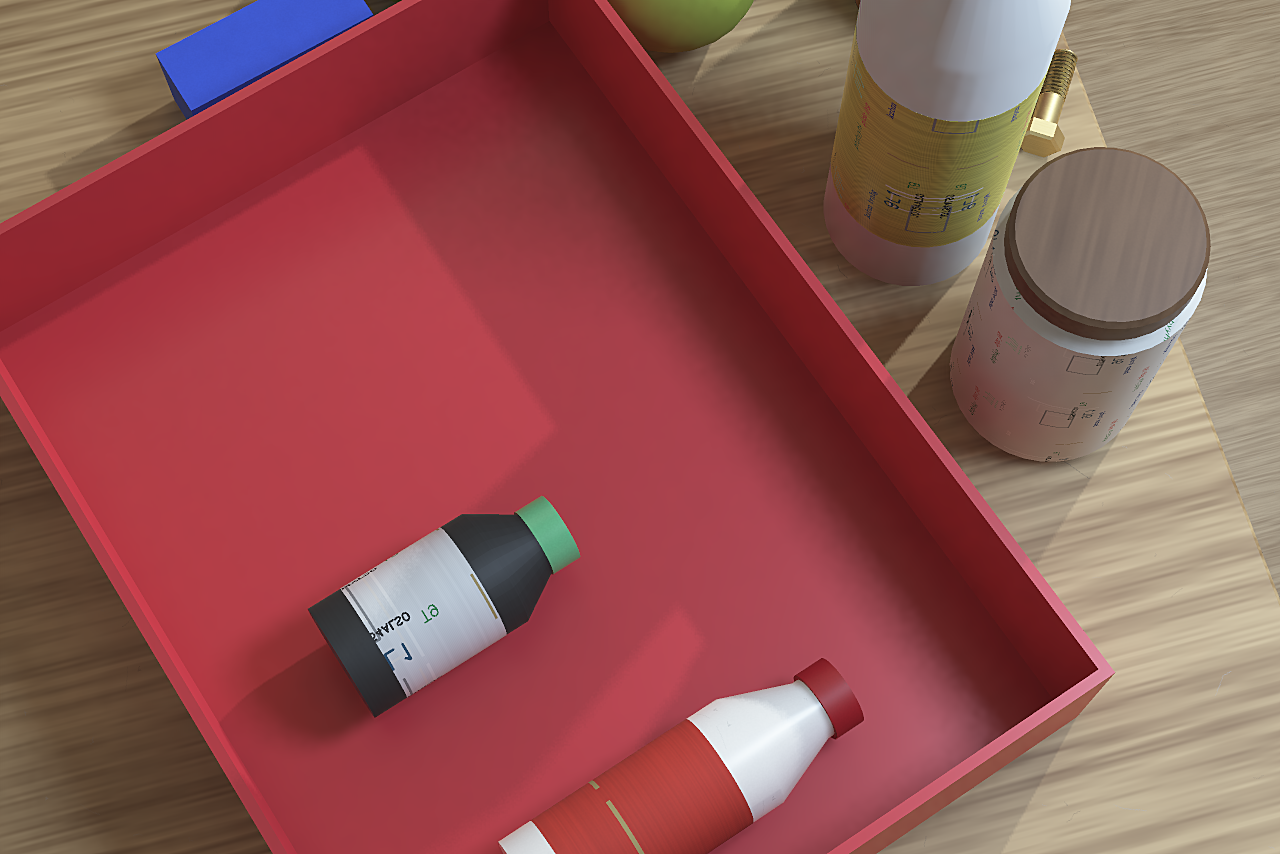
### i need the depth for the jar at (1078, 302)
(A) 78.3 centimetres (B) 45.1 centimetres
(A)

### The bottle at (442, 600) and point (500, 102): how much farther off is the second one?
(A) 6.2 centimetres (B) 13.6 centimetres
(B)

### Order point (363, 232) and point (1010, 253) by distance to the camera: which is closest?
(A) point (1010, 253) (B) point (363, 232)
(A)

### From this vantage point, how far off is the bolt at (1050, 106)?
(A) 181.0 centimetres (B) 95.7 centimetres (C) 50.6 centimetres (D) 342.1 centimetres
(B)

